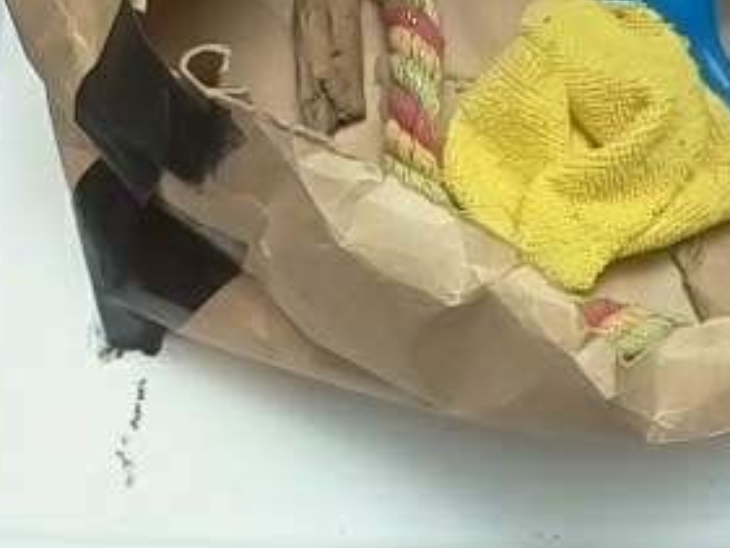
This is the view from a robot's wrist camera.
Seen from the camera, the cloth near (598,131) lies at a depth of 251 mm.
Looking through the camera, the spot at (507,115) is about 253 mm away.
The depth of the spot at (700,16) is 259 mm.
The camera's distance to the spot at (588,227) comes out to 247 mm.
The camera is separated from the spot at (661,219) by 251 mm.
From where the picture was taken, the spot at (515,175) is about 252 mm away.
